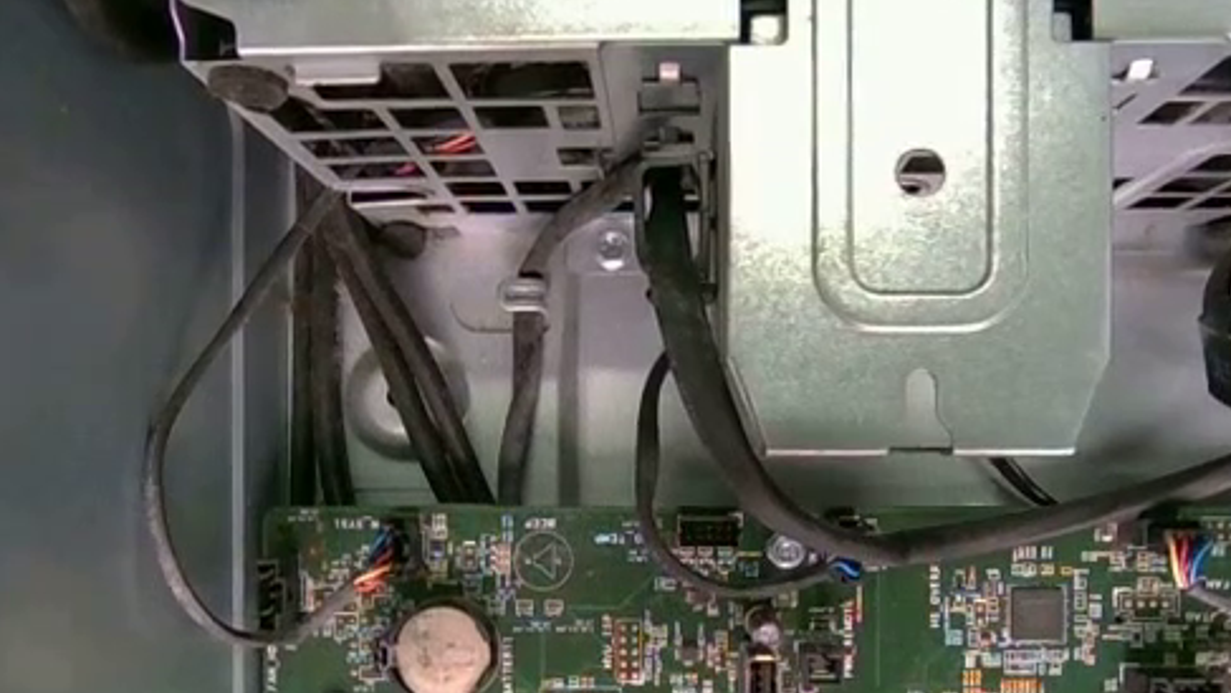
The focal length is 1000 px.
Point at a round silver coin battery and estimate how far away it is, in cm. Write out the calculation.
Position in the image: (443, 656)
Opposite edges: (395, 655), (496, 655)
Size in pixels = 496 − 395 = 101 px
Physical size ≈ 2.1 cm
Depth = focal length × physical size / size in pixels = 1000 × 2.1 / 101 = 20.8 cm
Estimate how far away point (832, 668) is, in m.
0.203
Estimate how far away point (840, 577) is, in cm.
19.6
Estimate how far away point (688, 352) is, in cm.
13.5
